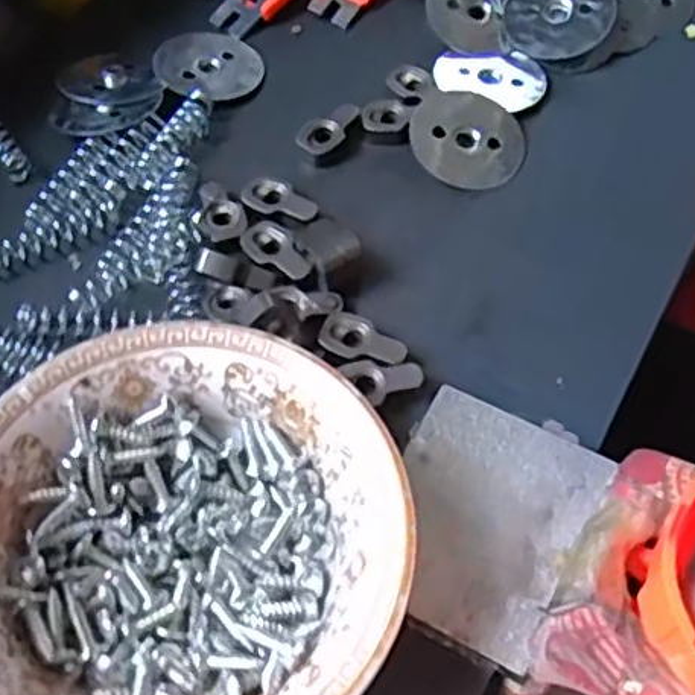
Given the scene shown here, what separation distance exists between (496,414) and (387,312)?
0.055 meters

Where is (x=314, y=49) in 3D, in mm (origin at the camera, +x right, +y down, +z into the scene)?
(-15, -133, 386)

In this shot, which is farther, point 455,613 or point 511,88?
point 511,88

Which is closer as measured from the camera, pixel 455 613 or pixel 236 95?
pixel 455 613

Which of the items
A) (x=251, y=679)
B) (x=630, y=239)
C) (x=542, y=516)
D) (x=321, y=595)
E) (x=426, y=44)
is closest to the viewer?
(x=251, y=679)

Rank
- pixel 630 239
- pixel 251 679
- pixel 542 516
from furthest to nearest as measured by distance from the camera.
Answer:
pixel 630 239
pixel 542 516
pixel 251 679

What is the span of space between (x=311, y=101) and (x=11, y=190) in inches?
5.05

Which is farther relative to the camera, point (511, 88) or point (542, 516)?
point (511, 88)

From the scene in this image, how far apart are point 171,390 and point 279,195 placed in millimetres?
107

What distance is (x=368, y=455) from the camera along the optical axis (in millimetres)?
236

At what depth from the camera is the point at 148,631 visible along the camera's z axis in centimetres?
22.2

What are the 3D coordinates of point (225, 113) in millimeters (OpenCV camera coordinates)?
(-51, -98, 362)

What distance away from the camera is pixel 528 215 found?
0.338m

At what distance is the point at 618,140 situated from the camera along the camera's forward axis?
14.29 inches

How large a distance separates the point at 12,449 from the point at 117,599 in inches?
2.00

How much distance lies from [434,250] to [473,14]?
130 millimetres

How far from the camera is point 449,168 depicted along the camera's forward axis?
0.346m

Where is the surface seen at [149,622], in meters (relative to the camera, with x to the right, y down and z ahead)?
(-0.052, 0.072, 0.223)

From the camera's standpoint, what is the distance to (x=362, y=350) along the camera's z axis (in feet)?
0.960

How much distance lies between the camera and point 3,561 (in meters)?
0.226

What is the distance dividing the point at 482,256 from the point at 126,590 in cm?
17.6

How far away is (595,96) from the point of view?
1.219 feet

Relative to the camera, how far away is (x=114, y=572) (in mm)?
235
